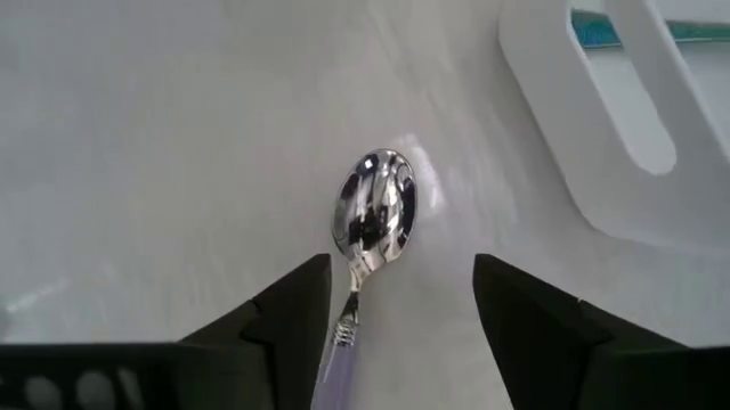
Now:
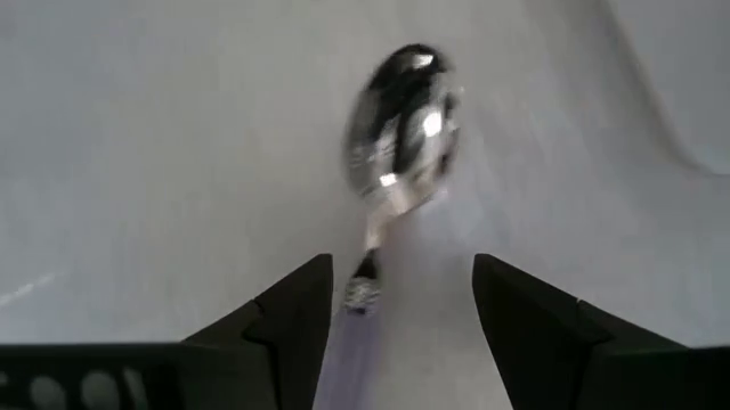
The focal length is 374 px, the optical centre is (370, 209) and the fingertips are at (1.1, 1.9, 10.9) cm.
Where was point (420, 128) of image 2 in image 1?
[387, 210]
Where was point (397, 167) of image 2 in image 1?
[370, 242]
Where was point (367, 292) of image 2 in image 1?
[350, 329]
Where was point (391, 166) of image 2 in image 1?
[367, 241]
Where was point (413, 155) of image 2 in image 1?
[382, 234]
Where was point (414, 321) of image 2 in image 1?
[390, 350]
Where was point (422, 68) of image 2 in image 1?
[390, 167]
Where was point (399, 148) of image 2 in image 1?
[373, 224]
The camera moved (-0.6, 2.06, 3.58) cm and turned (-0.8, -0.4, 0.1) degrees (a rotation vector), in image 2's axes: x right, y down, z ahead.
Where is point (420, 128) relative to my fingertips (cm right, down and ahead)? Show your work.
In image 1: (387, 210)
Lens distortion: small
With the camera's turn undone = (387, 210) rotated by (0.8, 0.4, -0.1) degrees = (390, 205)
Disparity in y = 205 - 128 = 77 px
Pixels from centre = 205 - 209 = -4 px
Depth = (focal length * move down - pixels from centre * move ahead) / disparity = (374 * 2.06 - (-4) * 3.58) / 77 = (770.44 - (-14.32)) / 77 = 784.76 / 77 = 10.2 cm
Right of the camera = (x - centre x) * depth / focal length = (420 - 370) * 10.2 / 374 = 1.4 cm
Down from the camera = (y - centre y) * depth / focal length = (128 - 209) * 10.2 / 374 = -2.2 cm
From the fingertips = (right, down, depth) - fingertips = (1.4, -2.2, 10.2) - (1.1, 1.9, 10.9) = (0.3, -4.1, -0.7) cm
Is that point where the fingertips would close? no
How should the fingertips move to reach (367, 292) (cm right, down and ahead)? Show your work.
In image 1: (350, 329)
Lens distortion: small
With the camera's turn undone = (350, 329) rotated by (0.8, 0.4, -0.1) degrees = (353, 323)
Disparity in y = 323 - 292 = 31 px
Pixels from centre = 323 - 209 = 114 px
Depth = (focal length * move down - pixels from centre * move ahead) / disparity = (374 * 2.06 - 114 * 3.58) / 31 = (770.44 - 408.12) / 31 = 362.32 / 31 = 11.7 cm
Right of the camera = (x - centre x) * depth / focal length = (367 - 370) * 11.7 / 374 = -0.1 cm
Down from the camera = (y - centre y) * depth / focal length = (292 - 209) * 11.7 / 374 = 2.6 cm
From the fingertips = (right, down, depth) - fingertips = (-0.1, 2.6, 11.7) - (1.1, 1.9, 10.9) = (-1.2, 0.7, 0.8) cm
Is that point where the fingertips would close? maybe
